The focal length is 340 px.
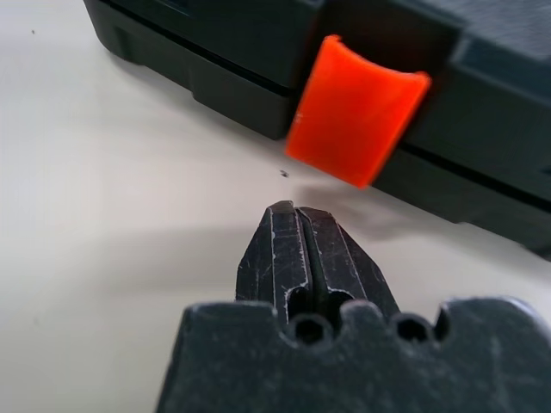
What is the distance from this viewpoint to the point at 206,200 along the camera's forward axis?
4.60 inches

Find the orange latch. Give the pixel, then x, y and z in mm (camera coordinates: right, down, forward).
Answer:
[355, 110], at (23, -26, 96)

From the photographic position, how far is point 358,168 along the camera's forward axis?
107mm

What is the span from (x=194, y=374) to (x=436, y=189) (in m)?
0.10

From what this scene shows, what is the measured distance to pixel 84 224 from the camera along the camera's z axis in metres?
0.11

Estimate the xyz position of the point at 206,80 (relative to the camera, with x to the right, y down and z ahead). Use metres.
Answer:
(-0.025, -0.046, 0.127)

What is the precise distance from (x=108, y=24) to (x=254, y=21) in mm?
69

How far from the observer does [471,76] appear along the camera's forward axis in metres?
0.08

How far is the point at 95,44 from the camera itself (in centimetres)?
14.9

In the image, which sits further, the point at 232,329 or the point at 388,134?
the point at 388,134

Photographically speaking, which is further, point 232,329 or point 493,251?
point 493,251

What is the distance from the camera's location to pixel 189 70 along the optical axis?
12.7 centimetres

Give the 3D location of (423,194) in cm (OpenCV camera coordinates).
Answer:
(5.3, -0.4, 12.0)

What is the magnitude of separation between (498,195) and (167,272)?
10.6cm

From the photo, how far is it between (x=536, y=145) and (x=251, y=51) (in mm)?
85

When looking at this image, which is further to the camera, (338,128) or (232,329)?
(338,128)

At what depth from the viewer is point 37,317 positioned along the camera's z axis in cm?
9.4

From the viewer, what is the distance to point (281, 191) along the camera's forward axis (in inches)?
4.90
